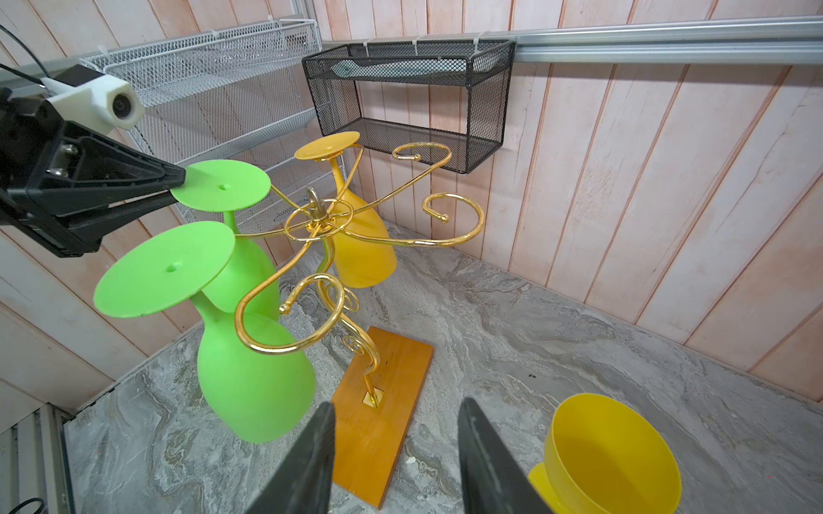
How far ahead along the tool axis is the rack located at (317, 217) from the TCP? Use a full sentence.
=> Along the tool axis, the rack located at (317, 217) sits beyond the tool tip by 15.5 centimetres.
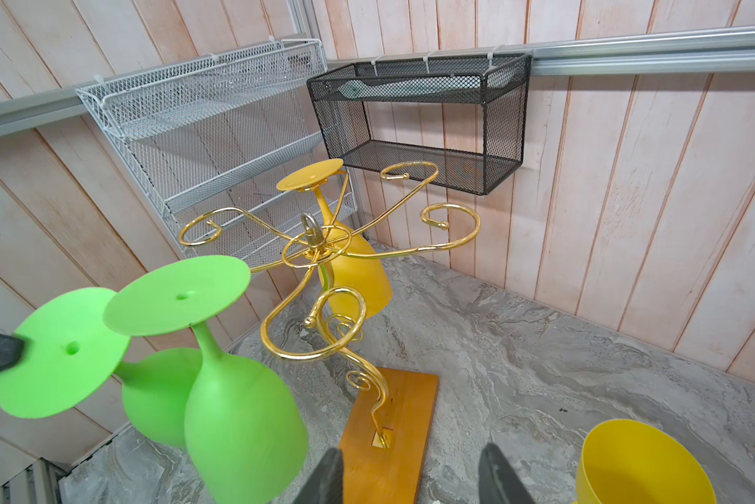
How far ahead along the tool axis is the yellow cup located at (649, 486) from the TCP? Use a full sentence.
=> Along the tool axis, the yellow cup located at (649, 486) sits beyond the tool tip by 11.6 centimetres.
